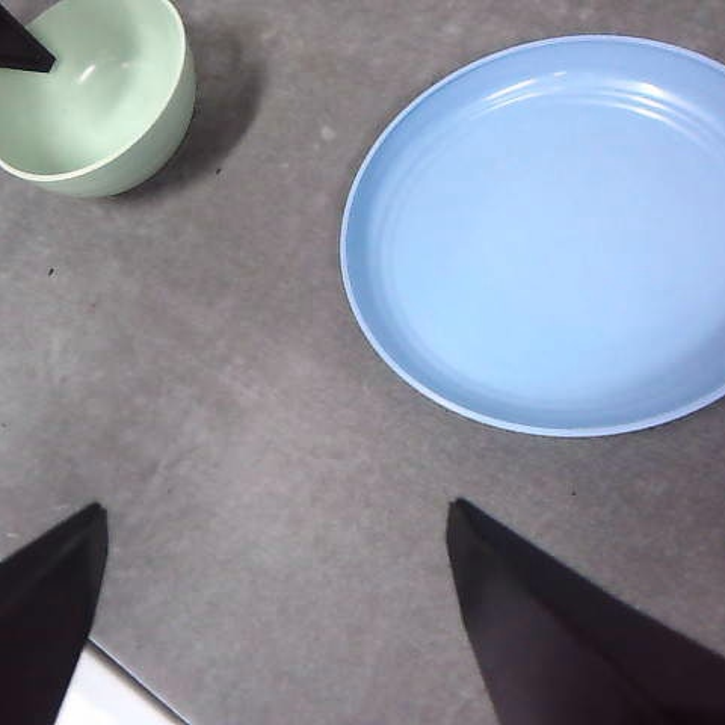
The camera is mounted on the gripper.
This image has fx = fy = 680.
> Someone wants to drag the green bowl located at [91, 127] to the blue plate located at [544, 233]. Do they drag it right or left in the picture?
right
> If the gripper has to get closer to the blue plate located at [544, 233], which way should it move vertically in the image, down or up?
up
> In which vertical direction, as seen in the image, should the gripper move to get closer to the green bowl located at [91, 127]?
up
